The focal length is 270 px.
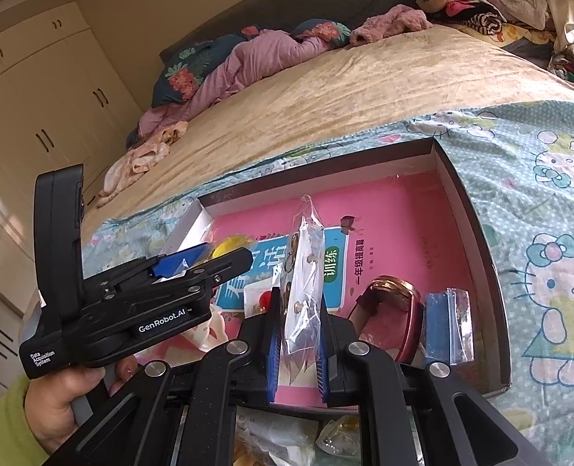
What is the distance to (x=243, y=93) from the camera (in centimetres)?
114.3

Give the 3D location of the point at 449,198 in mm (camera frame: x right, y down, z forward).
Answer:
(141, -30, 199)

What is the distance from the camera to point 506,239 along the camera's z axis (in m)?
0.14

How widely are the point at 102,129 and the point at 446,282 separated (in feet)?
9.34

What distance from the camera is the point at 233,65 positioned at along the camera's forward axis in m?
1.21

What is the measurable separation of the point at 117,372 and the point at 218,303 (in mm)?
119

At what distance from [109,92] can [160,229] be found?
270.5cm

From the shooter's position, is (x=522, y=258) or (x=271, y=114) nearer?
(x=522, y=258)

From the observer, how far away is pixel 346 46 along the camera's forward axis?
110.1 centimetres

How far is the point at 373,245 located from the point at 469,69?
0.53 meters

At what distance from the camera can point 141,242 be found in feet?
1.39

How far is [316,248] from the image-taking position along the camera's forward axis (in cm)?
12.7

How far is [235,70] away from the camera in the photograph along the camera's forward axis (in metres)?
1.23

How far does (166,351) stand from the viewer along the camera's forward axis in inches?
8.61

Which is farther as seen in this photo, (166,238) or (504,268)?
(166,238)

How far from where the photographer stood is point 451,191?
190 mm

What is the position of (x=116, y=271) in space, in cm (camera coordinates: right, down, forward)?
(-14.3, 3.2, 18.8)

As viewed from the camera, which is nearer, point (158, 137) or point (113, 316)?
point (113, 316)

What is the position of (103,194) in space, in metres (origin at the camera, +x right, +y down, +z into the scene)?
(-0.910, -0.187, 1.071)

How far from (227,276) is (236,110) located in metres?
0.88

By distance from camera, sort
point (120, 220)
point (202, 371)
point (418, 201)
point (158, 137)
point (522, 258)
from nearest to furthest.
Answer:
point (202, 371) → point (522, 258) → point (418, 201) → point (120, 220) → point (158, 137)

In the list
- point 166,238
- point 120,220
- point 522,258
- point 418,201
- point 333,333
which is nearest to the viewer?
point 333,333

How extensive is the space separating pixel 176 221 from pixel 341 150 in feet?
0.93
